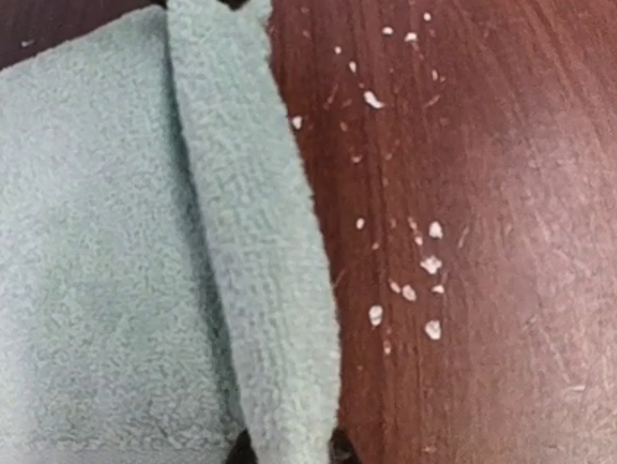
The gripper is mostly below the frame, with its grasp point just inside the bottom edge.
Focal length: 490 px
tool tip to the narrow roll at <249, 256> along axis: 0.8 cm.
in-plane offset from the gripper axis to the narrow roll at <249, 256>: Left 0.8 cm / up 4.3 cm.
